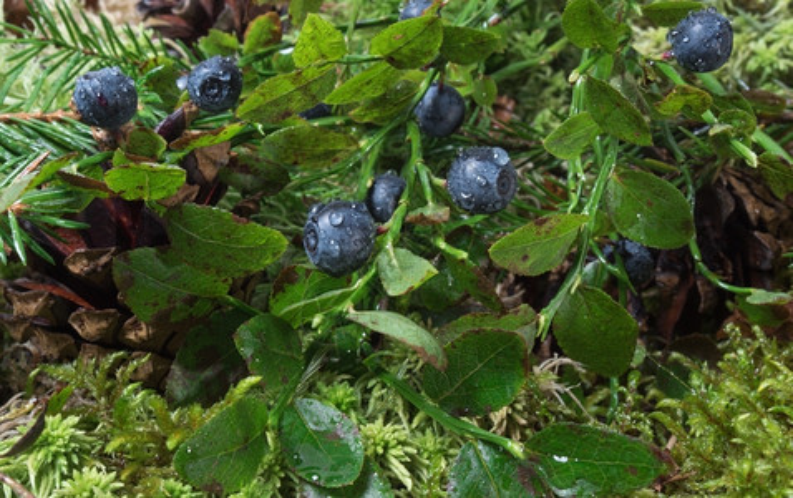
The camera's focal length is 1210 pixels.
(1) Range to pixel 755,195?
Solution: Around 7.2 in
(2) what is distance of the green leaf seen at 221,241 to the camera
Solution: Around 5.6 in
(3) Report the depth value at the blueberry seen at 339,236.
Solution: Around 5.5 in
(4) Work out how far pixel 531,402 is from the camera's viewpoint.
Solution: Around 6.1 in
(5) Distance from camera to pixel 219,337: does it exceed 10 in? True or false?
Solution: False
(6) What's the z-distance of pixel 639,271 from the camera?
Solution: Around 6.8 in
(7) dist the blueberry seen at 339,236 to the green leaf seen at 221,241?
Solution: Around 0.6 in
